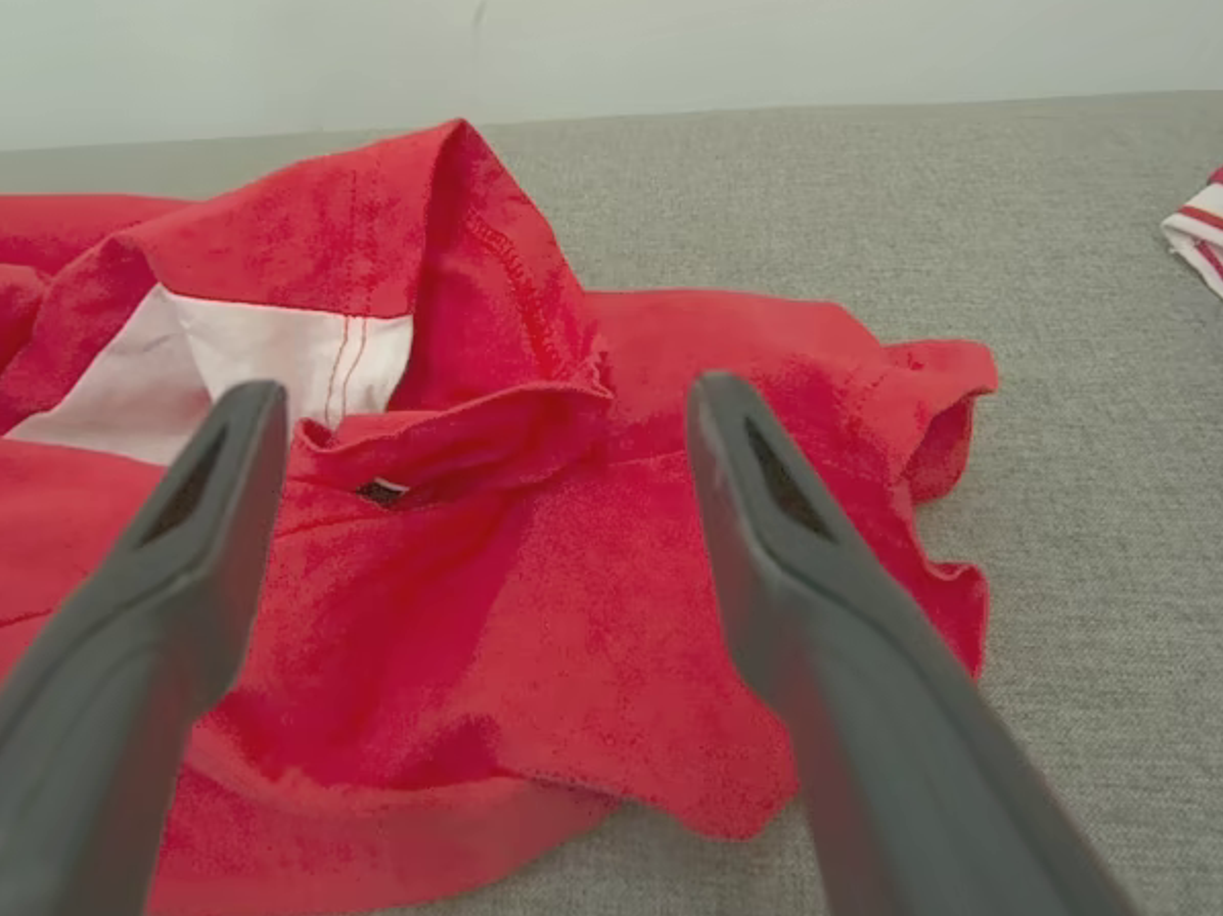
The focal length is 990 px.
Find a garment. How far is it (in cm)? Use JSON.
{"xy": [356, 530], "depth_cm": 18.9}
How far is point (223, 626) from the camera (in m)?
0.087
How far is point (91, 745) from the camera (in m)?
0.067
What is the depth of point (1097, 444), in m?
0.246
